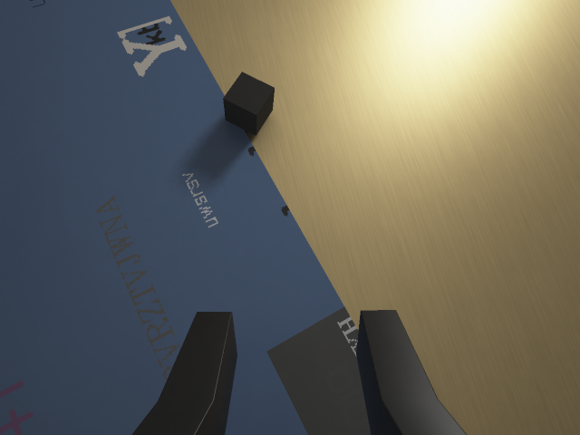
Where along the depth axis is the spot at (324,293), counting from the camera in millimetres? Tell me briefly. Maybe 180 millimeters.
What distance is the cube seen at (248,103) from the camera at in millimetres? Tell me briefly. Roughly 188 millimeters from the viewpoint.
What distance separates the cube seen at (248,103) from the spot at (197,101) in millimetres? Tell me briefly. It's about 37 millimeters.
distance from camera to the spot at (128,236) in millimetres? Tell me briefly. I'd say 179 millimeters.
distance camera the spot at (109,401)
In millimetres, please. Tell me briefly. Roughly 156 millimeters.
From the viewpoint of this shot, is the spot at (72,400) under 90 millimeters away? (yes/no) No
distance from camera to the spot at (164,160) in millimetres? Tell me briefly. It's roughly 194 millimeters from the lens.
